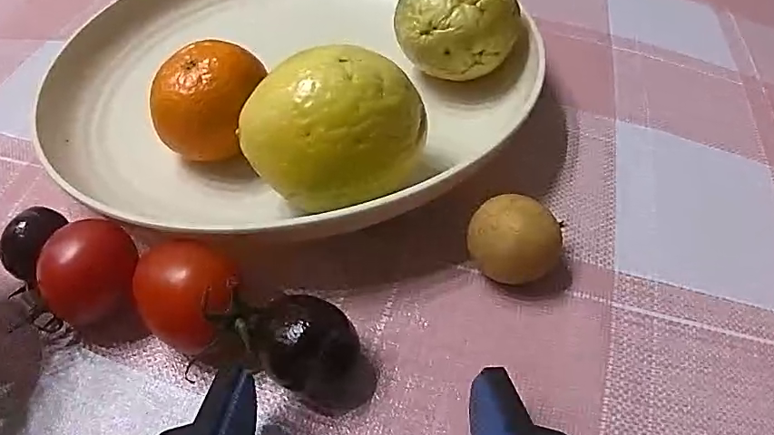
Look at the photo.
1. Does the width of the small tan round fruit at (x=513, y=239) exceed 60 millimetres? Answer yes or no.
no
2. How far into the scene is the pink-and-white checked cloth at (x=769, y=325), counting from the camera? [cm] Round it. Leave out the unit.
14
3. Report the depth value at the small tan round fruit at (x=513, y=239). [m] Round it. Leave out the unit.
0.14
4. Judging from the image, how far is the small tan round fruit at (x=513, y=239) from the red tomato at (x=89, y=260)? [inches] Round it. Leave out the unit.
4
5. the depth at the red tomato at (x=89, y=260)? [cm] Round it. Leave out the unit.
14
